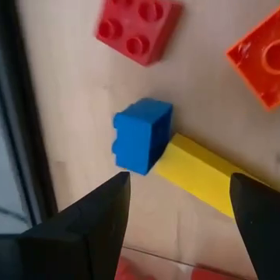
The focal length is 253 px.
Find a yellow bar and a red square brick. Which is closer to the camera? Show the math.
Yellow bar: pixel (205, 174), depth ≈ 13.7 cm
Red square brick: pixel (138, 28), depth ≈ 11.5 cm
Depths: 11.5 < 13.7
Closer to the camera: red square brick
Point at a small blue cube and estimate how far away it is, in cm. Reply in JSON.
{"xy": [141, 146], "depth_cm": 12.4}
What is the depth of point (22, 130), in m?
0.181
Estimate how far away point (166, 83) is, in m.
0.140
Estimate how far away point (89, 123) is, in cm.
17.3
